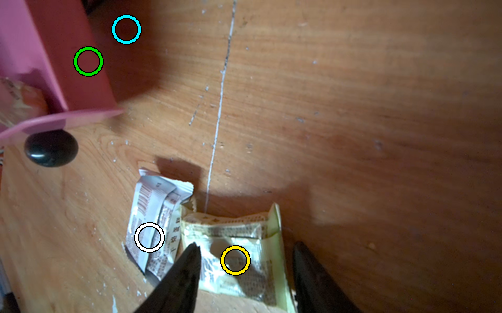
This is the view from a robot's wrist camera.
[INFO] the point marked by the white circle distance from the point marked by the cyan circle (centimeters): 18.6
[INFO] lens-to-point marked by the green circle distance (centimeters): 11.0
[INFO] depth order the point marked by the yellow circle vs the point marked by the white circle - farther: point marked by the white circle
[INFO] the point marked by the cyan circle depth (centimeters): 17.5
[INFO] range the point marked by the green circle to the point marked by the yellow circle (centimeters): 14.3
